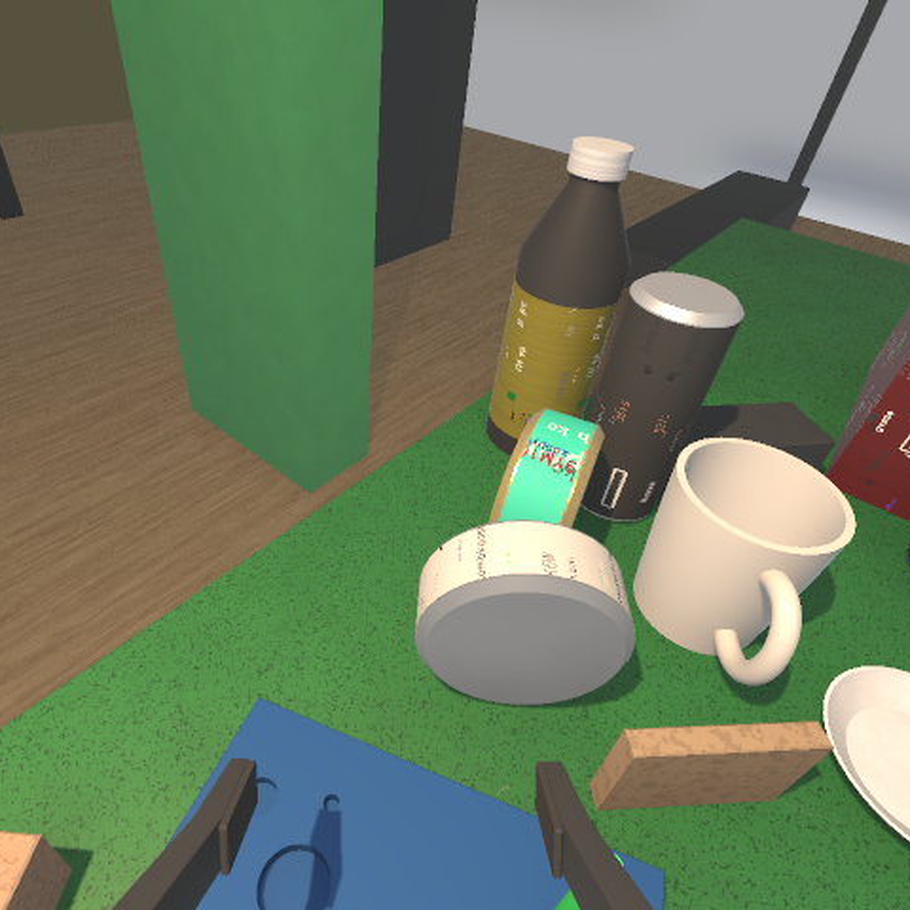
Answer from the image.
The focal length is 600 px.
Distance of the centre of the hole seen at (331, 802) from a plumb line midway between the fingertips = 3 centimeters
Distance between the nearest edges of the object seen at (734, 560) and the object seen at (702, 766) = 2 centimeters
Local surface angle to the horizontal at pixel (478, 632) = 90°
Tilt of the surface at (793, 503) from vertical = 3°
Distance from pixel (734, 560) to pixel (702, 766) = 8 centimeters
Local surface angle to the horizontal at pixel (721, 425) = 0°
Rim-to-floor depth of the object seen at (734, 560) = 7 centimeters
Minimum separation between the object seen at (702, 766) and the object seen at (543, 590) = 3 centimeters
